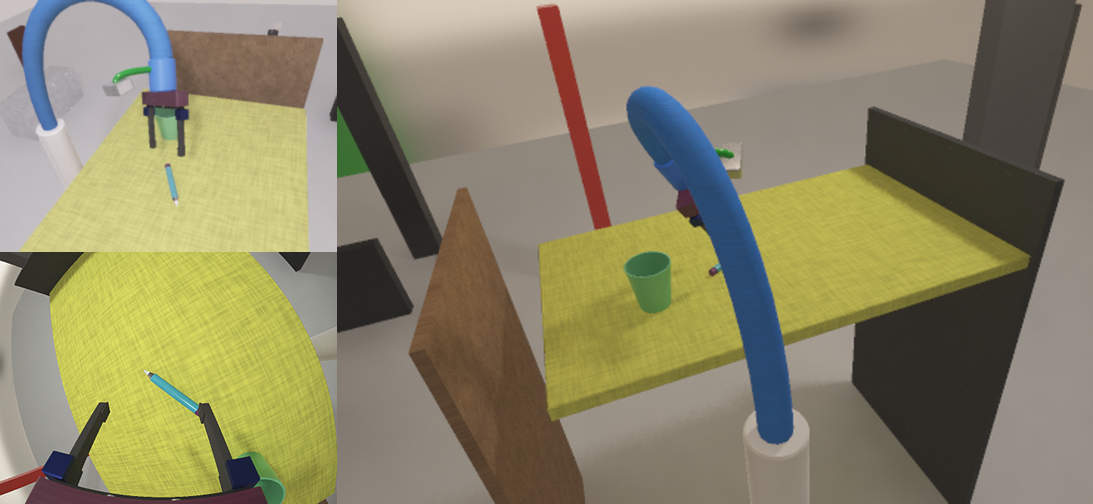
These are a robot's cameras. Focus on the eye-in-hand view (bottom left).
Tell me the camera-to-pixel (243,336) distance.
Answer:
I'd estimate 22.4 cm.
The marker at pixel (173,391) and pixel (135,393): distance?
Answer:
Looks like 8.5 cm.
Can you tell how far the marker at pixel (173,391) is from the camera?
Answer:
Maybe 25.2 cm.
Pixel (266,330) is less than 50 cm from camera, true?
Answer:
Yep
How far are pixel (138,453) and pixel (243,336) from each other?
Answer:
That's roughly 29.9 cm.
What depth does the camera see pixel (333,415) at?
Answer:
Its depth is about 16.4 cm.
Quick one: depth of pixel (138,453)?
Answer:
The depth is 30.0 cm.
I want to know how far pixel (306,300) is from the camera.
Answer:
Maybe 79.8 cm.
